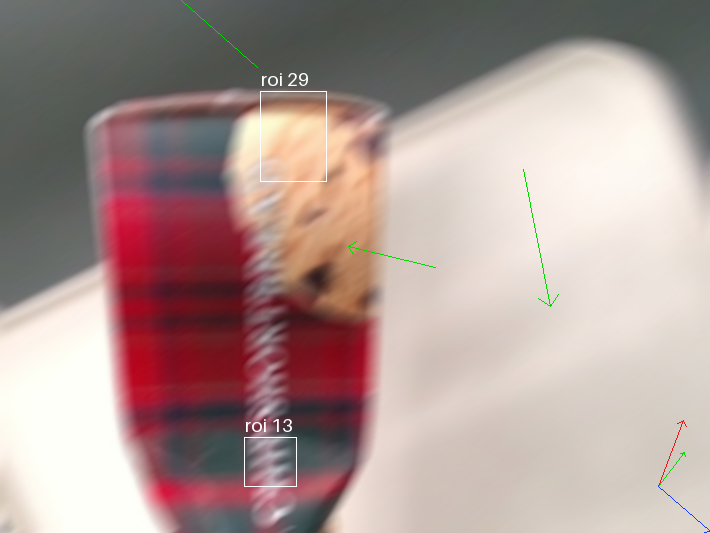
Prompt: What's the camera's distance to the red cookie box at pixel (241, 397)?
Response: Approximately 10.2cm.

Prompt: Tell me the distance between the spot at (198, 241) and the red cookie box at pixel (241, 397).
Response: Approximately 2.5cm.

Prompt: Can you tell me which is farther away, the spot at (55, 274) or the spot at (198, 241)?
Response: The spot at (55, 274).

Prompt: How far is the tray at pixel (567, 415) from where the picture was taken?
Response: Approximately 33.7cm.

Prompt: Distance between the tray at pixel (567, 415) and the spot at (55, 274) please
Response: Approximately 27.8cm.

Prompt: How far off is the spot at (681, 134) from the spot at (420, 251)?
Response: Approximately 13.0cm.

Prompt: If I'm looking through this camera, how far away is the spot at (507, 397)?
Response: Approximately 33.8cm.

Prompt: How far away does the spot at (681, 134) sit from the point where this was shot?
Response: Approximately 32.4cm.

